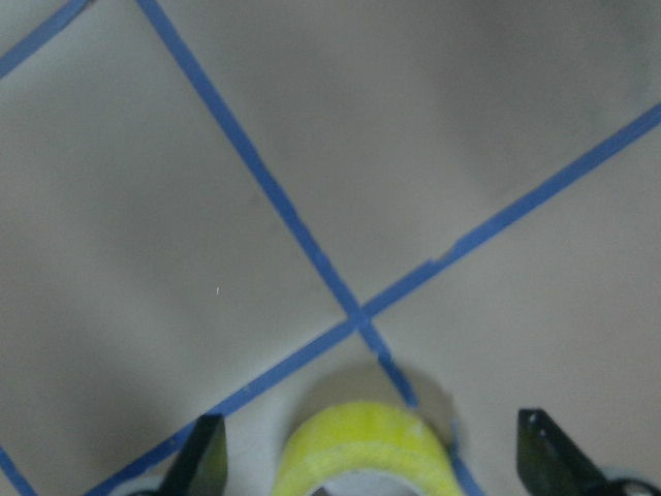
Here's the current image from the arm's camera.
Operator: The tape at pixel 367,445 vs point 73,410, which is nearer the lens?
Robot: the tape at pixel 367,445
Operator: Between the tape at pixel 367,445 and point 440,34, what's the distance in centimetres?
Robot: 22.6 cm
Operator: What is the distance between the camera and point 152,204 in centimetres?
Robot: 28.3 cm
